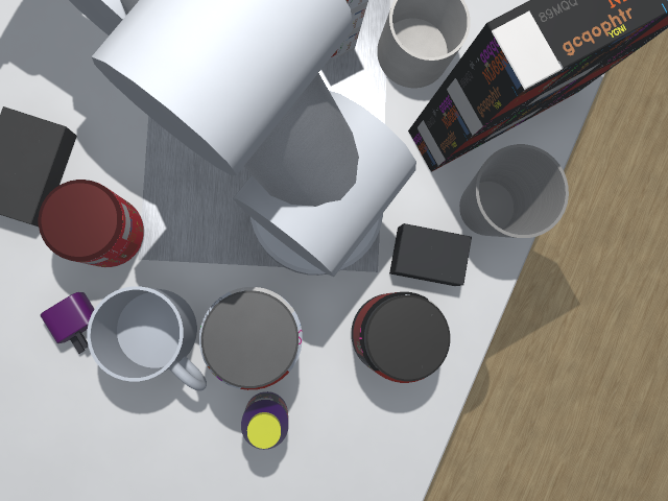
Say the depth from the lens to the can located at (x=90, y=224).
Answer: 64.0 centimeters
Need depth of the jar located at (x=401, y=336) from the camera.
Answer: 65.4 centimeters
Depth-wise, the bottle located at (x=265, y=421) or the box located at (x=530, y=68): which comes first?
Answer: The box
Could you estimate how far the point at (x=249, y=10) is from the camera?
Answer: 37.8 centimeters
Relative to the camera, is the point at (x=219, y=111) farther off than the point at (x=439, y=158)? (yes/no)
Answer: No
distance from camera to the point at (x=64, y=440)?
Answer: 73.1 centimeters
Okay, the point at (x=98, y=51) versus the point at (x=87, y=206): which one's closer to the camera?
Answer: The point at (x=98, y=51)
